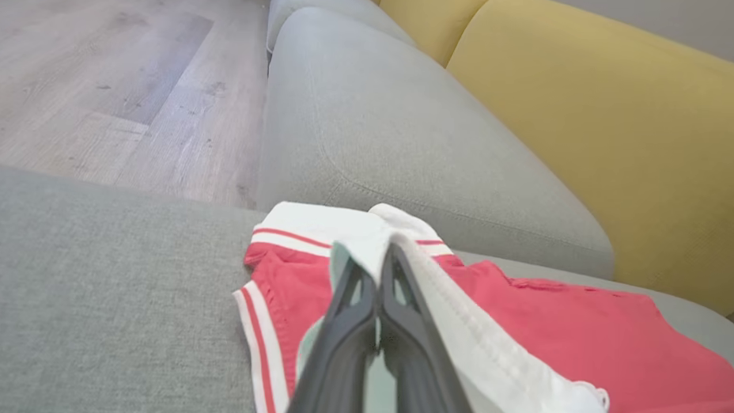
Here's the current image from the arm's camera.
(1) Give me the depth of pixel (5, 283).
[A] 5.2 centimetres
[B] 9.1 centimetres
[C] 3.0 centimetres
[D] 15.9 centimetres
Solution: [D]
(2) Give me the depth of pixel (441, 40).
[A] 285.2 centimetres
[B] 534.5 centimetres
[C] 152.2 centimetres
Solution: [C]
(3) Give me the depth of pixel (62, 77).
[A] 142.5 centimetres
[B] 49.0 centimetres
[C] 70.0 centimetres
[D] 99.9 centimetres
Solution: [D]
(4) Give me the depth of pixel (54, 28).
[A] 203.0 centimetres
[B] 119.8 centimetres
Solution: [B]
